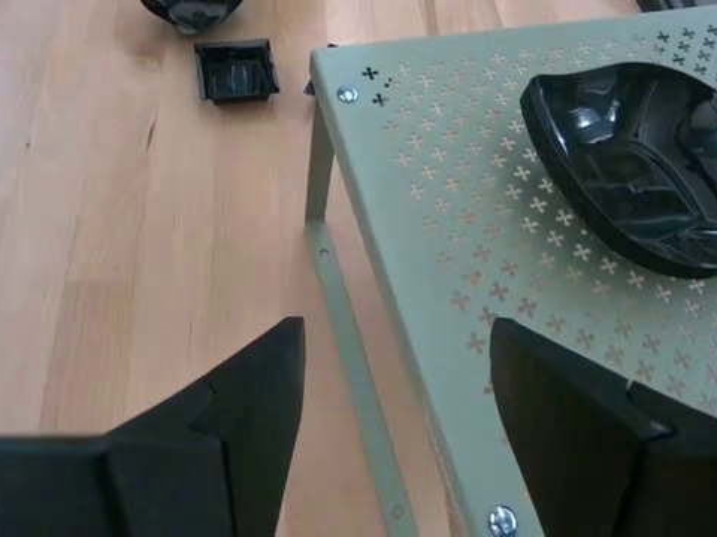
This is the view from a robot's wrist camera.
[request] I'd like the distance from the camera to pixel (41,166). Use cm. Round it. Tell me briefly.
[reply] The estimated depth of pixel (41,166) from the camera is 35cm.
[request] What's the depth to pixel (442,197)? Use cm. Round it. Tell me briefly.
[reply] Relative to the camera, pixel (442,197) sits at a depth of 19cm.
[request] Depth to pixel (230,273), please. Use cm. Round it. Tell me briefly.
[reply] The camera is separated from pixel (230,273) by 33cm.
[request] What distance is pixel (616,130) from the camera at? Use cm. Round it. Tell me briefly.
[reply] The distance from the camera to pixel (616,130) is 19cm.
